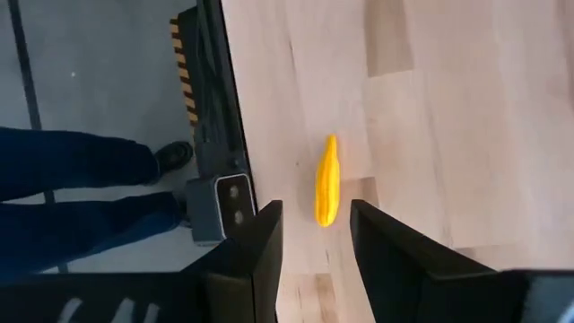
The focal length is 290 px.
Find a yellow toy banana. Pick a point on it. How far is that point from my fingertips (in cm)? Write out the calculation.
Where the fingertips would meet: at (320, 211), depth ~ 10.9 cm
Yellow toy banana: at (327, 171), depth ~ 20.9 cm
Forward = object depth - fingertip depth = 20.9 - 10.9 = 10.0 cm
Right of the fingertips ~ 1.5 cm
Down from the fingertips ~ -1.1 cm
Total distance = sqrt(forward**2 + right**2 + down**2) = sqrt(10.0**2 + 1.5**2 + (-1.1)**2) = 10.2 cm
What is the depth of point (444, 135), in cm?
19.6
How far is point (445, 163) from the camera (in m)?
0.196
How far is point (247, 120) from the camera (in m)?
0.235
